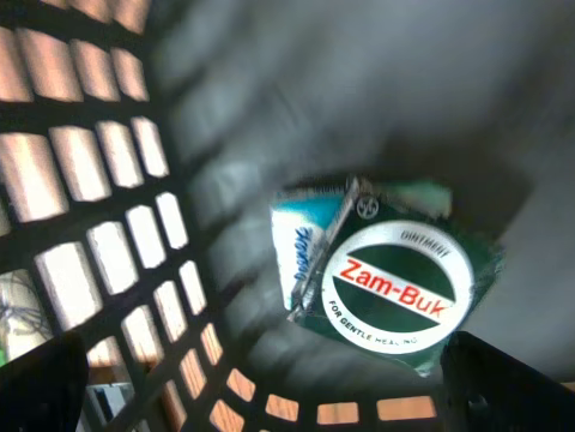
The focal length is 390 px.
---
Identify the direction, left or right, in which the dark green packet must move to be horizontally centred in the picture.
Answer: Left
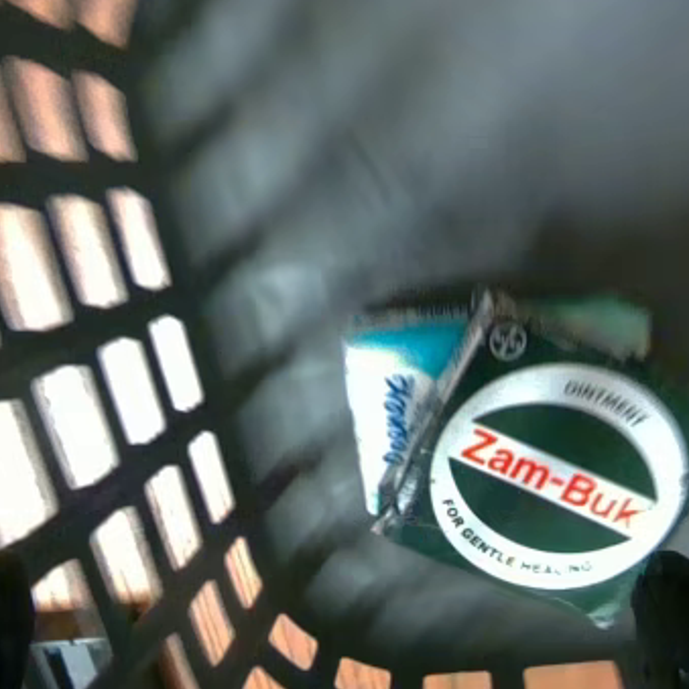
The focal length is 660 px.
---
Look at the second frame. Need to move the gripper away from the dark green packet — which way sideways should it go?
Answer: Left
